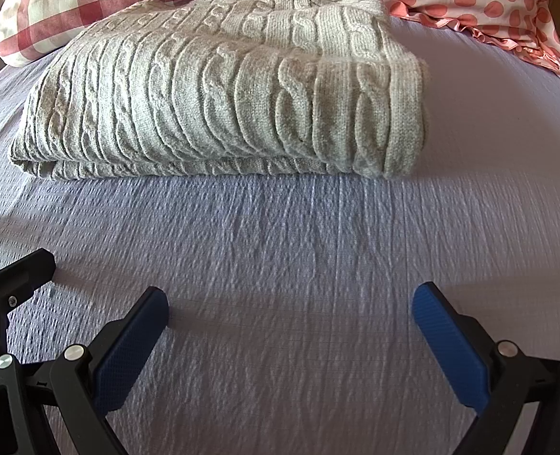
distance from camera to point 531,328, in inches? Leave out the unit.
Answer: 3.8
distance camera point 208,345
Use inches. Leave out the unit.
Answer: 4.2
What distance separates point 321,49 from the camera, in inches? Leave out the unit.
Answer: 4.8
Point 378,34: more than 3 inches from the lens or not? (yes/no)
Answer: Yes
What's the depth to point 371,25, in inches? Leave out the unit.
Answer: 4.5
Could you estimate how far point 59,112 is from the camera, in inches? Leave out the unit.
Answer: 4.8
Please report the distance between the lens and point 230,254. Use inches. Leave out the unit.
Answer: 5.0
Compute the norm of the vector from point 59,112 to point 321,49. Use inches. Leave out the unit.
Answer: 5.7
